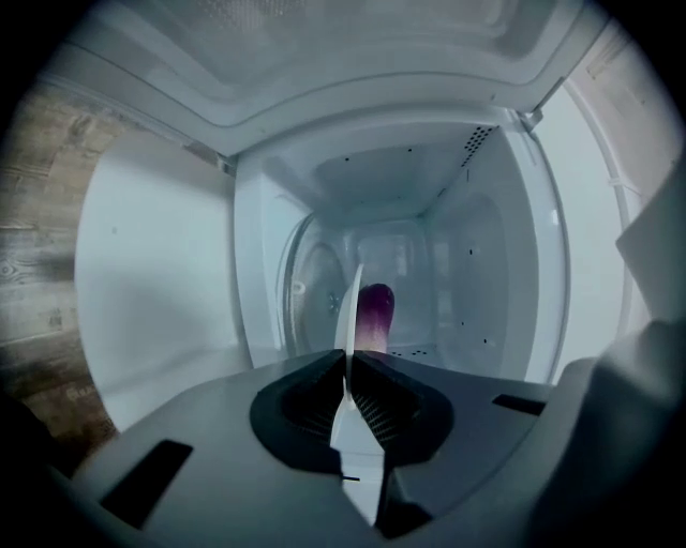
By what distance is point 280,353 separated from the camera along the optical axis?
10.5cm

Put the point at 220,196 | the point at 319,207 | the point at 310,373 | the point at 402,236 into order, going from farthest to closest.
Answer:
1. the point at 402,236
2. the point at 319,207
3. the point at 220,196
4. the point at 310,373

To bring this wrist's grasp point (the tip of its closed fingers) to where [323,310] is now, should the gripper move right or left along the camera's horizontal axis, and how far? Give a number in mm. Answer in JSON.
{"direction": "left", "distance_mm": 33}

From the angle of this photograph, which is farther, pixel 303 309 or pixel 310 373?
pixel 303 309

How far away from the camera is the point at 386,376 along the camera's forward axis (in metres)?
0.068

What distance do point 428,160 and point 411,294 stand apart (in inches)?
10.12

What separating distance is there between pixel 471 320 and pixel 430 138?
217 mm

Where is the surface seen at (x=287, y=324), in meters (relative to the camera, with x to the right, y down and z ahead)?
(-0.043, 0.040, 0.116)

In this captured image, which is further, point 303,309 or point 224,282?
point 303,309

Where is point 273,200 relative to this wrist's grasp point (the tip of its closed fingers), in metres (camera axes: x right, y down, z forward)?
(-0.063, -0.110, 0.005)

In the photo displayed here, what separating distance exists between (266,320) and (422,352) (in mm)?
309

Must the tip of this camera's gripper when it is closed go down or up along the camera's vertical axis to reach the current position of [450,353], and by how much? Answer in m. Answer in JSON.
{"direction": "down", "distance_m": 0.088}

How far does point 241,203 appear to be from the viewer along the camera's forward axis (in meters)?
0.103

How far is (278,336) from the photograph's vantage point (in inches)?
4.17

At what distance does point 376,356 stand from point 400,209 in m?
0.260

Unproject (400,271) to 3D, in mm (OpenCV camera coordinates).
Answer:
(117, -3, 328)

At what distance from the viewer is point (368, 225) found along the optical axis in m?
0.334

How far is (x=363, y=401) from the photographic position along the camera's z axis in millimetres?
84

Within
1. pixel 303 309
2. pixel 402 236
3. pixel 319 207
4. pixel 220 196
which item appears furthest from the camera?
pixel 402 236

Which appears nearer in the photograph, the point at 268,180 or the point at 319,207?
the point at 268,180

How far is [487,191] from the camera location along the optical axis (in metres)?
0.108

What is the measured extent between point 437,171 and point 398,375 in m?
0.192

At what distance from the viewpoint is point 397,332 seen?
331 millimetres

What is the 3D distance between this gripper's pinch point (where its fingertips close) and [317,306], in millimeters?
74

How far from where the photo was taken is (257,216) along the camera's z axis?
10.4 cm

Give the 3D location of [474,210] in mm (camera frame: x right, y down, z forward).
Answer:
(140, -67, 141)

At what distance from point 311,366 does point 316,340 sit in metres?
0.083
